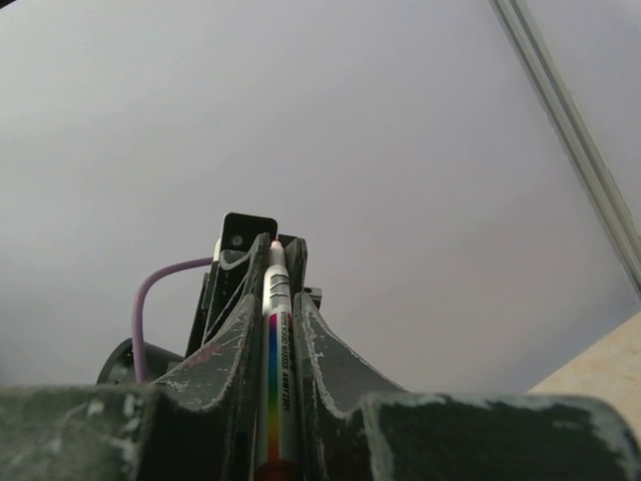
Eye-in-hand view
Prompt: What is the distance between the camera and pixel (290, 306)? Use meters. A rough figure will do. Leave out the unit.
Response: 0.14

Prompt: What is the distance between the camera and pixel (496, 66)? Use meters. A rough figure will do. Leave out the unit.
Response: 0.73

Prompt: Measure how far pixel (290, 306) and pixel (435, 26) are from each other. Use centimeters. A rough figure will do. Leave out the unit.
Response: 70

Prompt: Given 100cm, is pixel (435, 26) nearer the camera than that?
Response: Yes.

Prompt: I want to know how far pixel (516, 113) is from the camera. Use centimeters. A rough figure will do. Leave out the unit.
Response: 75

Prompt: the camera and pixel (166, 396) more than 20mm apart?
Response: Yes.

